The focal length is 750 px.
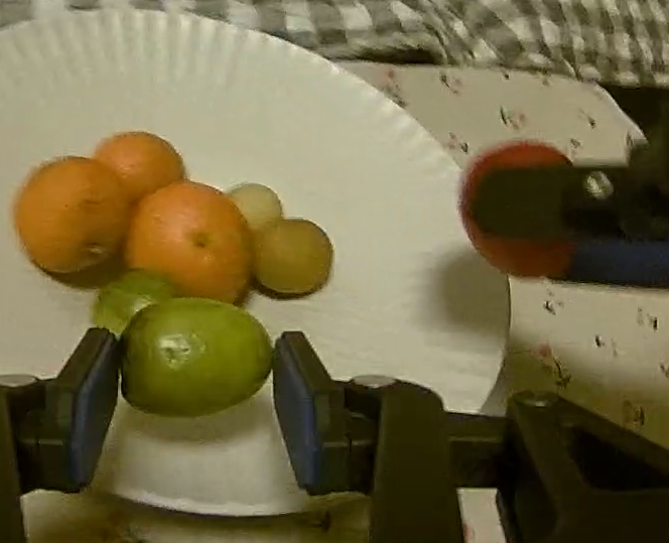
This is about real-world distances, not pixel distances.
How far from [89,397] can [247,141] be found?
19.0 centimetres

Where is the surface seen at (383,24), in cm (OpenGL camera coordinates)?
(2.7, 12.2, -36.2)

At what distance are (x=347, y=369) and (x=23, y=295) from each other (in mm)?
102

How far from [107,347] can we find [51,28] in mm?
179

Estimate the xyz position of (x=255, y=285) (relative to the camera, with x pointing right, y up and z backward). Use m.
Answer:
(-0.028, -0.005, -0.265)

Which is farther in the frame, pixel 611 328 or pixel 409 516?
pixel 611 328

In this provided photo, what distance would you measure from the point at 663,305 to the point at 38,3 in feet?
1.05

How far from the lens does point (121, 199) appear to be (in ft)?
0.73

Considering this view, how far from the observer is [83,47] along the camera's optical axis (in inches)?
10.68

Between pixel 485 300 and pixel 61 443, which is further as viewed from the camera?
pixel 485 300

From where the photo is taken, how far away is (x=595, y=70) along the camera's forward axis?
47.8 centimetres

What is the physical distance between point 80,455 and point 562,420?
69 mm

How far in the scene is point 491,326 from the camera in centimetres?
24.2

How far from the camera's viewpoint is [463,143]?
372 mm

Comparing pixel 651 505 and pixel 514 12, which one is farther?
pixel 514 12

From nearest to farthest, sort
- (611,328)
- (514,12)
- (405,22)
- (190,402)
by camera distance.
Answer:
(190,402) → (611,328) → (405,22) → (514,12)

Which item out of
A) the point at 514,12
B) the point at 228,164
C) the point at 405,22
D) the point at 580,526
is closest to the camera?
the point at 580,526

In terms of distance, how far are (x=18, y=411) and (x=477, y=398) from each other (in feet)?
0.48

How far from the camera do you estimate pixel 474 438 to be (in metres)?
0.10

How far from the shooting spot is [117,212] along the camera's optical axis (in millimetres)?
220

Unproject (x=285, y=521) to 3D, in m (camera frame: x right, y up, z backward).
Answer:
(-0.012, -0.073, -0.211)

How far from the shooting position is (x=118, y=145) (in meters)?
0.24

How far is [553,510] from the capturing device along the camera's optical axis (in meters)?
0.08
